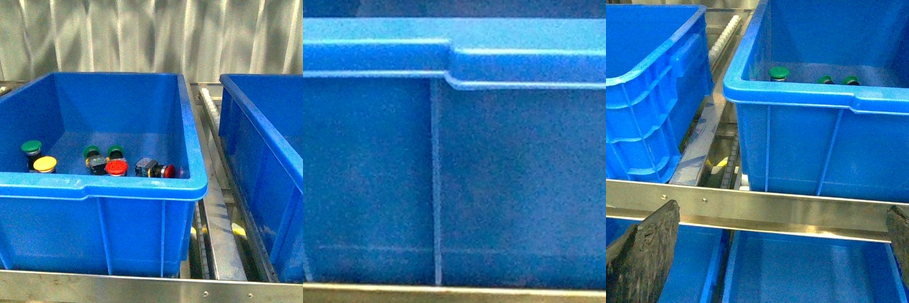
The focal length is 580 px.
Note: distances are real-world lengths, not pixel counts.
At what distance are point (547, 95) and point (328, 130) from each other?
0.273ft

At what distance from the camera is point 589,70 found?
0.182 metres

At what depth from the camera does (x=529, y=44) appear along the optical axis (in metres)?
0.180

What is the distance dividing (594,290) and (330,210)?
13.9cm

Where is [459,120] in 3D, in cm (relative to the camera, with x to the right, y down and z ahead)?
(0.2, -1.2, 21.3)

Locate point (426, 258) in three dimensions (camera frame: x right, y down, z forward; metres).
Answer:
(-0.014, 0.052, 0.282)

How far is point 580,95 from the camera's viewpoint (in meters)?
0.203

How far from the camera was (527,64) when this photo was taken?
0.592ft

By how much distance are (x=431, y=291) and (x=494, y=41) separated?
136 mm

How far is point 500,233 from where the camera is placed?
26.6 centimetres

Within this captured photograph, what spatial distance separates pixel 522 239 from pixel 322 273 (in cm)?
10.3

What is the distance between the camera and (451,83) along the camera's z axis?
7.43 inches

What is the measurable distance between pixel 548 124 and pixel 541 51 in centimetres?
4.0

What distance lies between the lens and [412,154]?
0.230m

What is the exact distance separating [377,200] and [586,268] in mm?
108

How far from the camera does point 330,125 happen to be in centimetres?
21.9

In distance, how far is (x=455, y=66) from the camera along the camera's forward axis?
18.2 cm

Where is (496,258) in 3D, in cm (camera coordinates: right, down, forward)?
(2.0, 5.1, 28.1)
